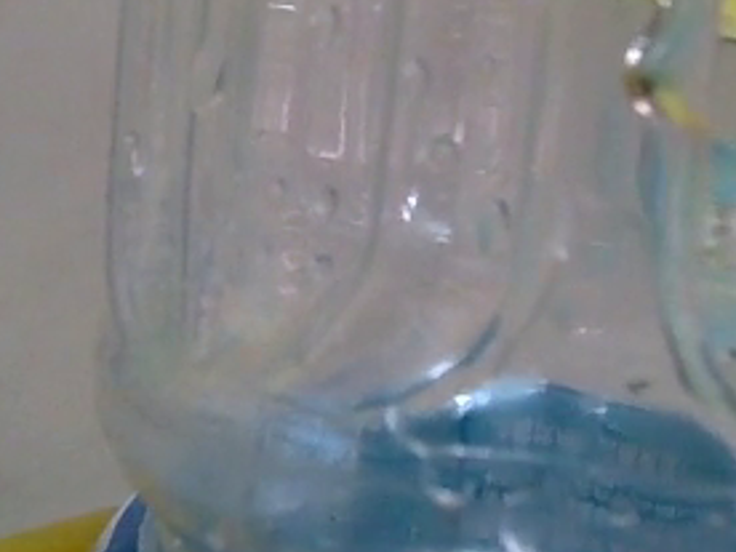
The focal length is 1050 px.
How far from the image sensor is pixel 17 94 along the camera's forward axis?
10.32 inches

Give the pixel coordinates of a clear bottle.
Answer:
(636, 49)

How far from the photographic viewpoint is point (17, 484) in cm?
23.6

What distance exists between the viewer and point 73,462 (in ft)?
0.80

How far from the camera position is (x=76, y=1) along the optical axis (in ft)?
0.92

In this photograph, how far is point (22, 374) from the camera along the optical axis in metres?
0.24
